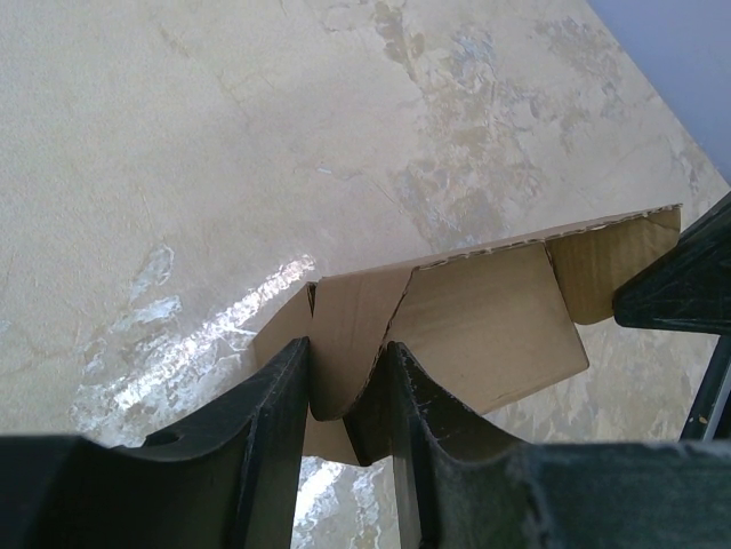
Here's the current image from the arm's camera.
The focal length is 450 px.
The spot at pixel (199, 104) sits 259 mm from the camera.
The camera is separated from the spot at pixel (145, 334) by 211 mm.
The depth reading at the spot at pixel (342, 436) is 140 mm.
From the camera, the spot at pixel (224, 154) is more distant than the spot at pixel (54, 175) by 41 mm.
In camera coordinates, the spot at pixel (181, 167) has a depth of 243 mm.
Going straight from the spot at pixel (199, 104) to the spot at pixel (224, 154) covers 35 mm.
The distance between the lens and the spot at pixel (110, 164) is 228 mm.
